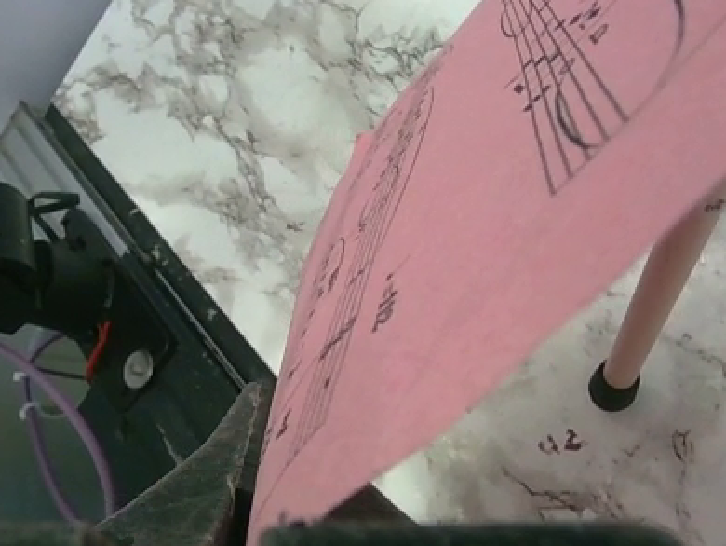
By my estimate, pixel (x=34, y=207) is 0.573 m from the camera.
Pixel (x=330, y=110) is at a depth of 0.483 m.
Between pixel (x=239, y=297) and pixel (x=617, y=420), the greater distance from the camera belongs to pixel (x=239, y=297).
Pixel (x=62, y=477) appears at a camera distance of 0.532 m.
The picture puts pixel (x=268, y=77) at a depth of 0.527 m.
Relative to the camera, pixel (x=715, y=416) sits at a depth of 0.311 m.
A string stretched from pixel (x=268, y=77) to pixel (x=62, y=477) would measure 0.336 m.
